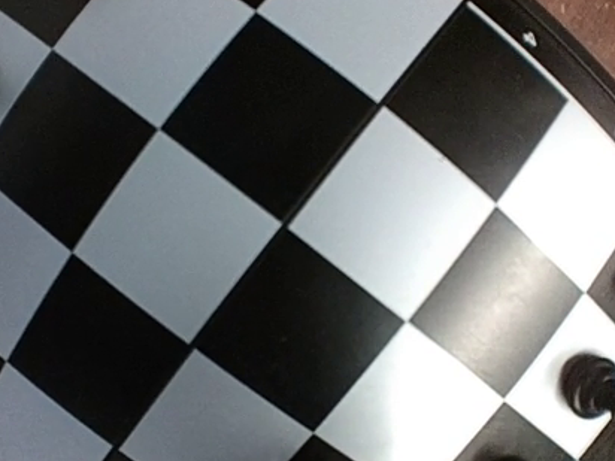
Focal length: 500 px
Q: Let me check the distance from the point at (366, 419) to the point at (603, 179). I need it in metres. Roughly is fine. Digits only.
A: 0.08
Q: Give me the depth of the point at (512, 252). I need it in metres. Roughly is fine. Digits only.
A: 0.10
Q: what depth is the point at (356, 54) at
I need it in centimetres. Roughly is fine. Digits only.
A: 10
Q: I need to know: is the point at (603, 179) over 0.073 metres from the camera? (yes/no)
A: Yes.
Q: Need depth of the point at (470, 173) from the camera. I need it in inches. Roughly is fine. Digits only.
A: 4
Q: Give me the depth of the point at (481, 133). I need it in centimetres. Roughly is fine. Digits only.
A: 10
